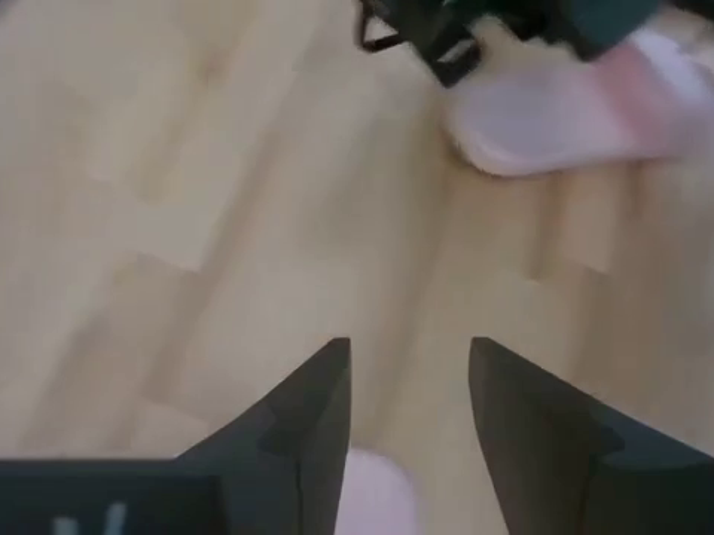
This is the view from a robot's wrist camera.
The estimated depth of the surface at 598,303 from the camera is 34.5 cm.
Seen from the camera, the surface at 40,75 lies at a depth of 32.4 cm.
The z-distance from the camera to the surface at 565,297 is 34.1 cm.
